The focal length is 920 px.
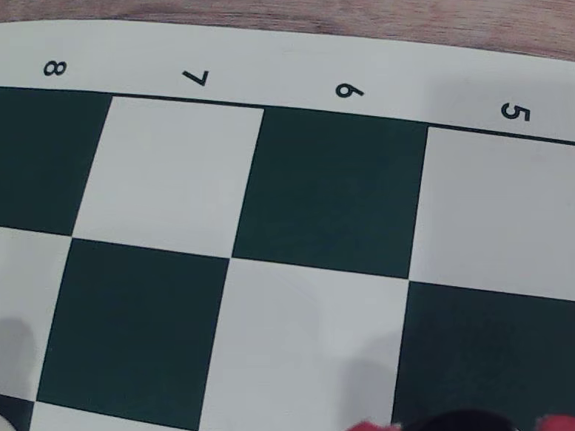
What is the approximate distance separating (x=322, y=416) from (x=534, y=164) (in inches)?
2.82

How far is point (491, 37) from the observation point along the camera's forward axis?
21.0cm

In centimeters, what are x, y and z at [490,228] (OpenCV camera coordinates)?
(4.2, 0.3, 18.8)

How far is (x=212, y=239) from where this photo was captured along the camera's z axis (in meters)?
0.193

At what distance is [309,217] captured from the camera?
0.633ft

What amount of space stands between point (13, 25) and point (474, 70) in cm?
12.0

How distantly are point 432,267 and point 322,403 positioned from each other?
0.119 ft

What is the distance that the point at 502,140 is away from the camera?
197mm

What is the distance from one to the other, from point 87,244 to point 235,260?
0.112 ft

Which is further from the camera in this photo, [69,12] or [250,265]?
[69,12]

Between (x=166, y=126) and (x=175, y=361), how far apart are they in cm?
5.5

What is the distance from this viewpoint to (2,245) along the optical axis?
19.7 centimetres

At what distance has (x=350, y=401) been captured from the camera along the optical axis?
175mm

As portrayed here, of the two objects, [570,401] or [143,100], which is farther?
[143,100]

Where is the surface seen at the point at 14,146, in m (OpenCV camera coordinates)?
(-0.067, -0.017, 0.208)

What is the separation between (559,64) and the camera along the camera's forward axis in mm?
205

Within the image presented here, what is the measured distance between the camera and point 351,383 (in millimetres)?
177

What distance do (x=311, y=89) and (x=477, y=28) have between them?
0.043m

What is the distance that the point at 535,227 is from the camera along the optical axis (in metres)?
0.188

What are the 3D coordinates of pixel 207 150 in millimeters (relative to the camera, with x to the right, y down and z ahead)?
(-18, -15, 202)
